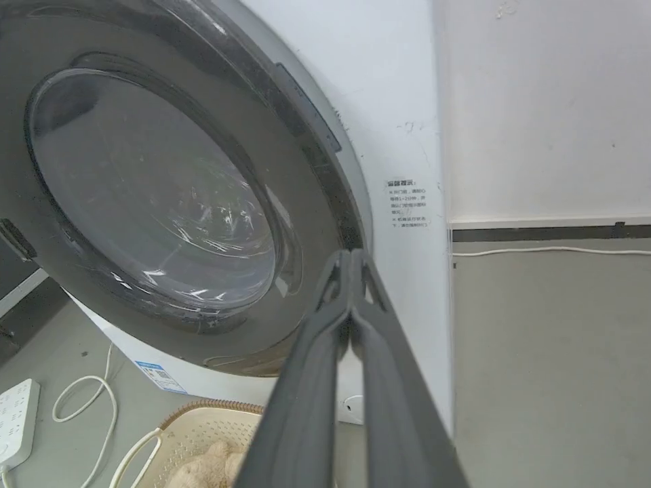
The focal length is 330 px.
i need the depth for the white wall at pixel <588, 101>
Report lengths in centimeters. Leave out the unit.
61.2
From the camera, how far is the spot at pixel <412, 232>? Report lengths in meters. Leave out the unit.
0.282
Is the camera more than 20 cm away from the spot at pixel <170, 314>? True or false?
true
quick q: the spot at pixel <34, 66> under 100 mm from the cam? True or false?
false
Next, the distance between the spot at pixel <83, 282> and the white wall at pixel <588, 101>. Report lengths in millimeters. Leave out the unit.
921
